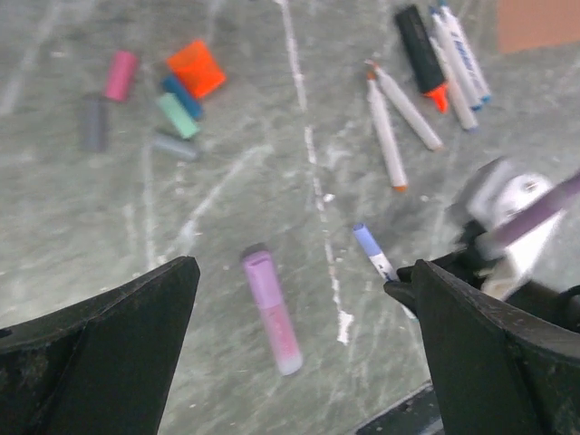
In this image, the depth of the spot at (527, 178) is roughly 19 centimeters.
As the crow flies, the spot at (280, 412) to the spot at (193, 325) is 13 centimeters.
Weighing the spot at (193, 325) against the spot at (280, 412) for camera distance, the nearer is the spot at (193, 325).
